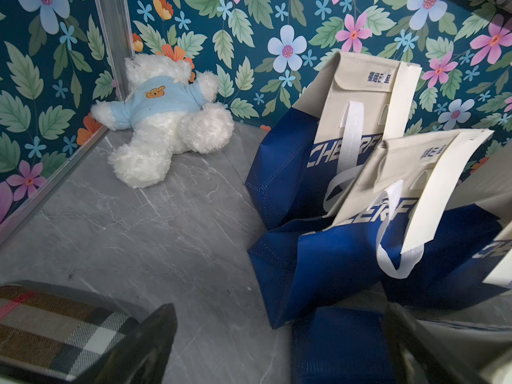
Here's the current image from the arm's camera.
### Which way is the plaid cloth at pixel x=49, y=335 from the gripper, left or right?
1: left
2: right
1

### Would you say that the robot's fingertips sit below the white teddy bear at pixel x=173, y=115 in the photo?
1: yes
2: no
1

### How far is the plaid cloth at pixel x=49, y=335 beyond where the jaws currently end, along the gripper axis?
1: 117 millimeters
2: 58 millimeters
2

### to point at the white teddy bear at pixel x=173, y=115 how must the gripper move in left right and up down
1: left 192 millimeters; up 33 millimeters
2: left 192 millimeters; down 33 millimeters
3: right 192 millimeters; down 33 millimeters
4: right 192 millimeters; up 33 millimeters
1

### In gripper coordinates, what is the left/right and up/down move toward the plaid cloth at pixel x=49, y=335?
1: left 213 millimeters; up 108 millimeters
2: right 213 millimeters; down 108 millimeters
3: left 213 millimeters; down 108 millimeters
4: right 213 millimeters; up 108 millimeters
3

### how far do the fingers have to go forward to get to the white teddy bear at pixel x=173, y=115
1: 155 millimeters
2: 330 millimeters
2

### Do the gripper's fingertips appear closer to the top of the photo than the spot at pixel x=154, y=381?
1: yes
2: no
1

